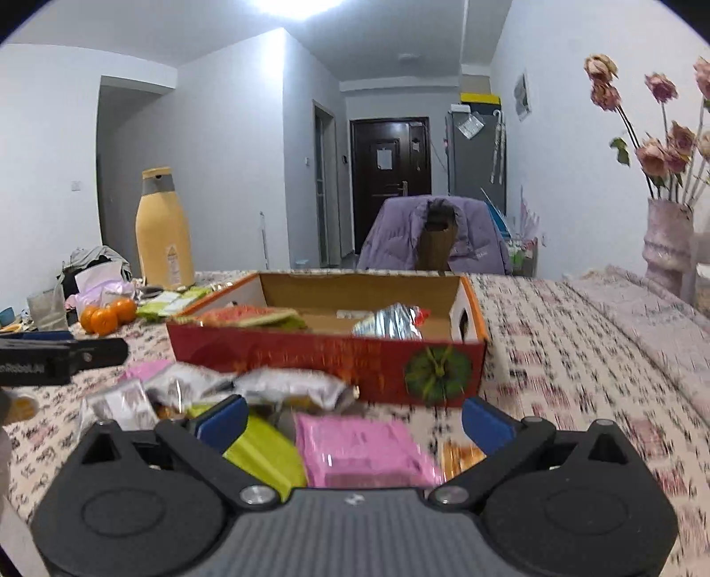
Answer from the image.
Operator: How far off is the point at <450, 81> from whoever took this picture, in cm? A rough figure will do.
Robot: 353
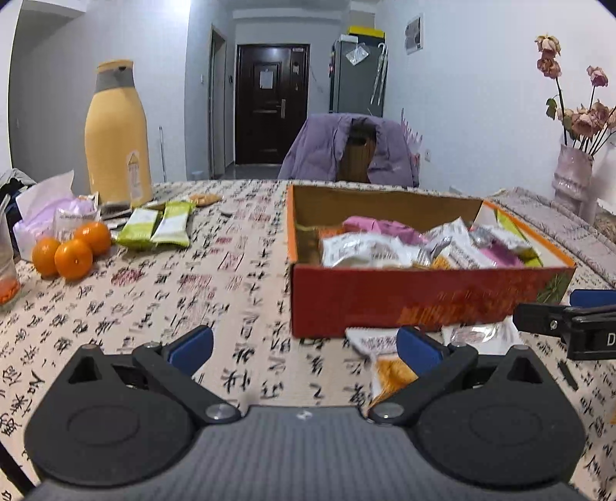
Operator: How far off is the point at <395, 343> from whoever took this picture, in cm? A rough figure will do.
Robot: 21
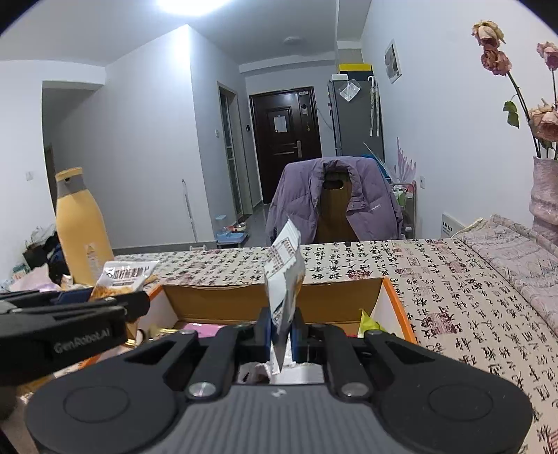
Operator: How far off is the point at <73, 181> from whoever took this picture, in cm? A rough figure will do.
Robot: 47
